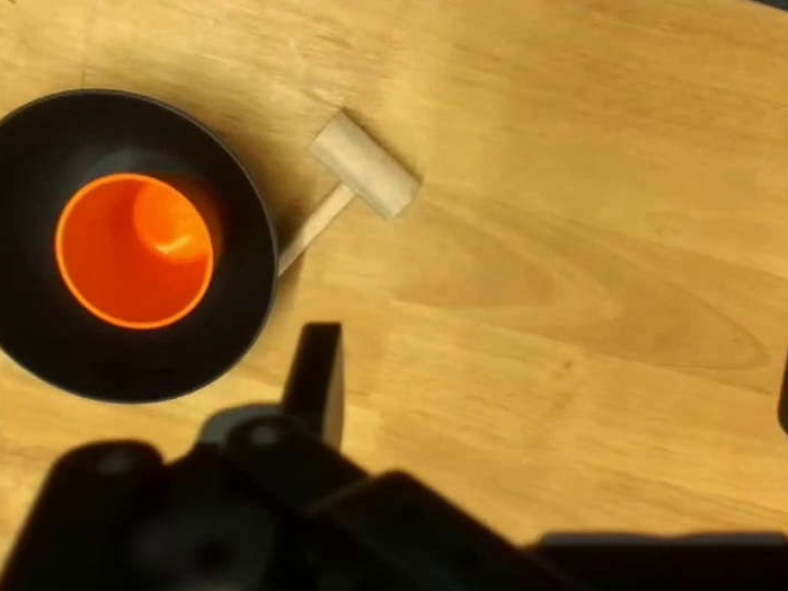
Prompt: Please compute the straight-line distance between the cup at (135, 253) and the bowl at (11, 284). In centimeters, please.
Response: They're about 7.3 centimeters apart.

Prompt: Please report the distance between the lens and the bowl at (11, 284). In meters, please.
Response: Depth: 0.482 meters.

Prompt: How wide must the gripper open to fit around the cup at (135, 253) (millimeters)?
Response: My estimate is 86 millimeters.

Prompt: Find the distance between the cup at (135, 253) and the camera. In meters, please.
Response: It's roughly 0.484 meters from the lens.

